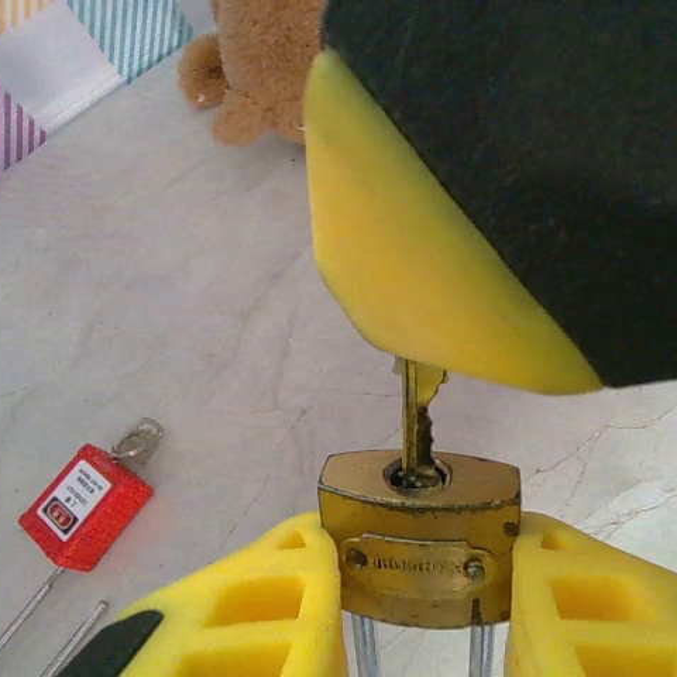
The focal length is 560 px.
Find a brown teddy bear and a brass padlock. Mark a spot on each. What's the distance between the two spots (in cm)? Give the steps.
Brown teddy bear: pixel (250, 66), depth: about 33.0 cm
Brass padlock: pixel (425, 553), depth: about 7.8 cm
Offset across the image: about 22.0 cm
Depth offset = 33.0 - 7.8 = 25.2 cm
Distance = sqrt(offset across the image^2 + depth offset^2) = sqrt(22.0^2 + 25.2^2) = 33.5 cm
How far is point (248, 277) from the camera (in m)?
0.340
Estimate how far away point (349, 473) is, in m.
0.088
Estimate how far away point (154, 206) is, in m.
0.406
